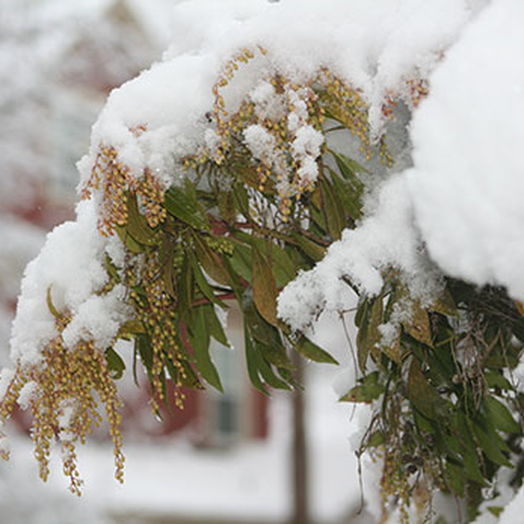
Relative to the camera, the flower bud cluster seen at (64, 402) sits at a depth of 907 millimetres.
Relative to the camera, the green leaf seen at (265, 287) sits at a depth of 892 millimetres.
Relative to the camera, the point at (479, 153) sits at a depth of 744 millimetres.
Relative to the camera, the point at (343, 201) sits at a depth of 916 millimetres.
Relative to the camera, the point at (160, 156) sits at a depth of 868 millimetres.
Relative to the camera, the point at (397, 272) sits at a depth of 860 millimetres.
